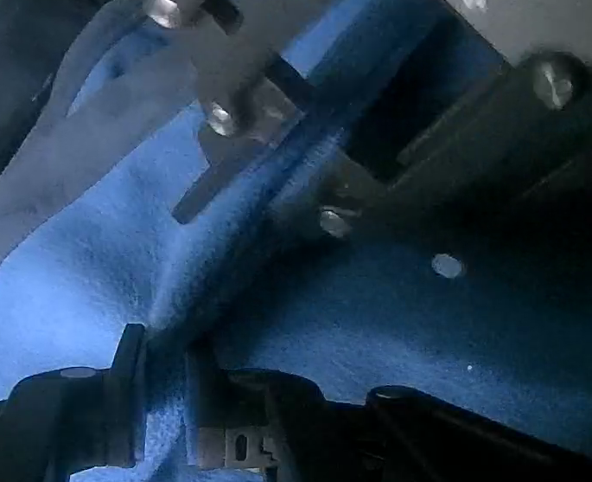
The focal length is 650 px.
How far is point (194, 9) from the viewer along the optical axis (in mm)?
109

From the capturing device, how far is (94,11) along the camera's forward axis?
36.7 centimetres

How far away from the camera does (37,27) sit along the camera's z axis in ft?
1.136

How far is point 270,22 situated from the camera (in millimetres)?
99

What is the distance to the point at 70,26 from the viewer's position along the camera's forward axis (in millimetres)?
360

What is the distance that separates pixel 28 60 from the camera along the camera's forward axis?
13.75 inches
